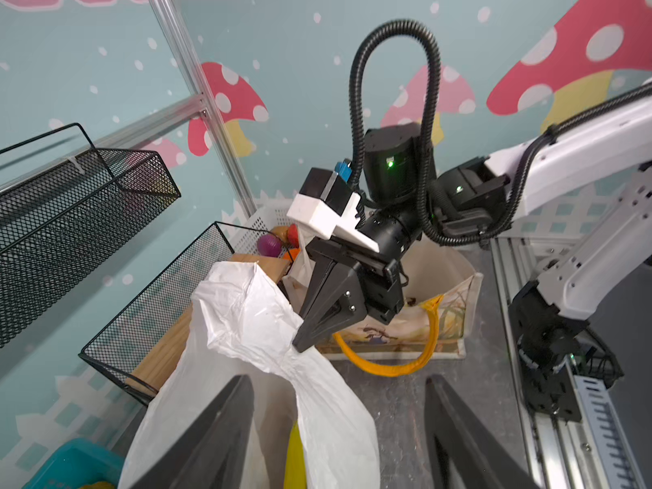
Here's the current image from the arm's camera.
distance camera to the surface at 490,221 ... 0.269 m
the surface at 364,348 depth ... 0.519 m
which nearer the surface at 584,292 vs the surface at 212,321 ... the surface at 212,321
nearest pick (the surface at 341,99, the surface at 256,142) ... the surface at 341,99
